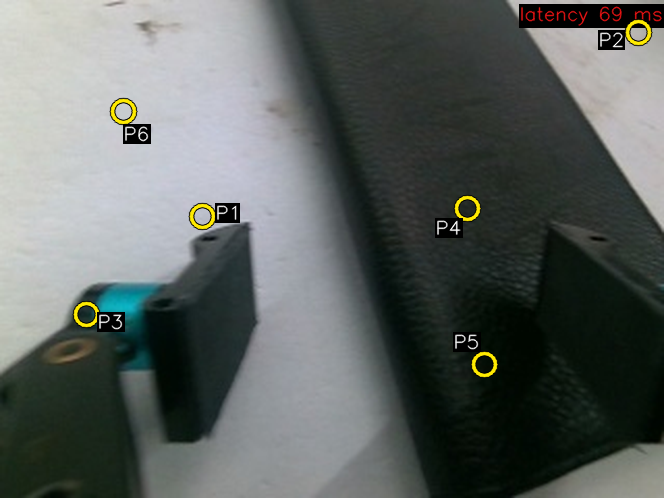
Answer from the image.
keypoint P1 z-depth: 11.7 cm
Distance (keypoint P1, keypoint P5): 7.6 cm
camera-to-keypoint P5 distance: 8.5 cm
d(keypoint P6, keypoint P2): 26.5 cm
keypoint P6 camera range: 12.8 cm
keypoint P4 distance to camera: 10.4 cm
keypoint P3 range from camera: 7.5 cm
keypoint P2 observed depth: 23.8 cm
